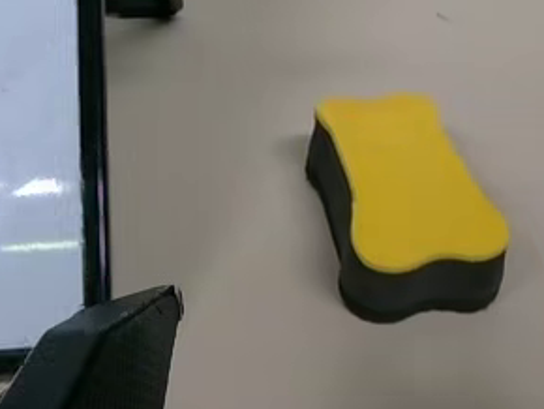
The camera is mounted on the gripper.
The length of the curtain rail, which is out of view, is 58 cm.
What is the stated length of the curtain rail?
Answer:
58 cm
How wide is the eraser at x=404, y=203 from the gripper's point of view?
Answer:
approx. 3.8 centimetres
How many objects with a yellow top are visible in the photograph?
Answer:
There is one object with a yellow top.
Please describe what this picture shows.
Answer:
The picture shows a yellow and black eraser resting on a plain, light-coloured surface, with a black-framed white panel at the left and a black gripper finger at the lower left.
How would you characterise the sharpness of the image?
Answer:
The image is somewhat soft and slightly blurred.
